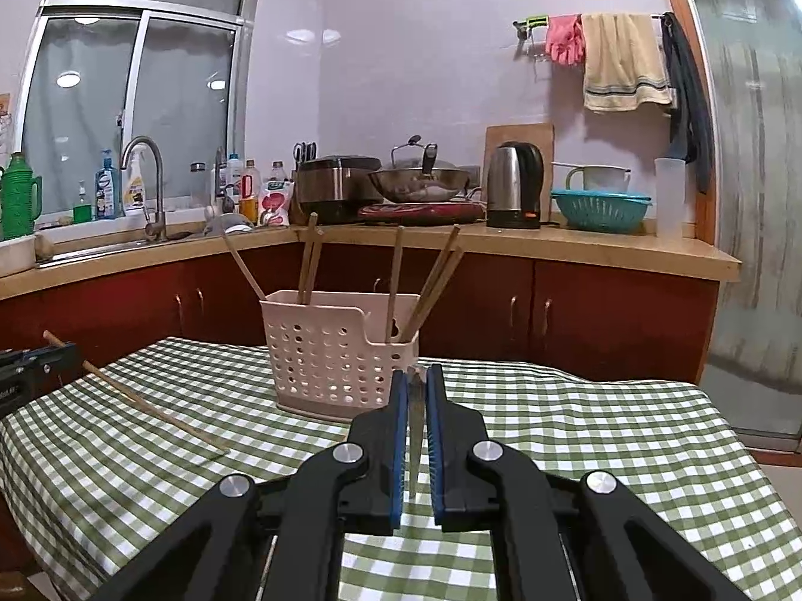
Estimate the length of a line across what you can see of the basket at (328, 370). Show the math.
Actual size ≈ 15.8 cm
Edges: (336, 421), (341, 292)
Size in the image = √((341 − 336)² + (421 − 292)²) = 129 px
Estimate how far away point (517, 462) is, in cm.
7.0
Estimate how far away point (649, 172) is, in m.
0.95
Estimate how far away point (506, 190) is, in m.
0.90
